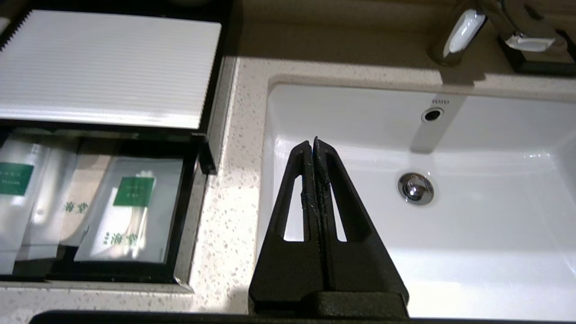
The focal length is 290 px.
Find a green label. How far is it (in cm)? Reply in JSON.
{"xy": [135, 189], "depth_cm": 25.4}
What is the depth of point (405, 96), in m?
0.395
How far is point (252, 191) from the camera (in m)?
0.301
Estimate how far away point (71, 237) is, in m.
0.235
